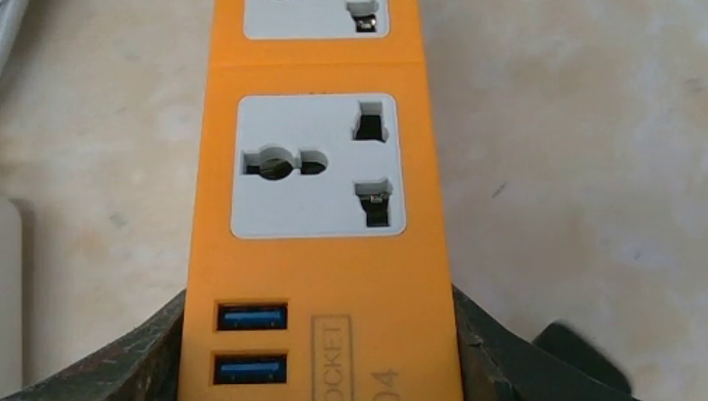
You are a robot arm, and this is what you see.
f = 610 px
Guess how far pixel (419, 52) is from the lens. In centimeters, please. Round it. 14 cm
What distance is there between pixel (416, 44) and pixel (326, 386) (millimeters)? 77 mm
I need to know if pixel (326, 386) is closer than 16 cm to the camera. yes
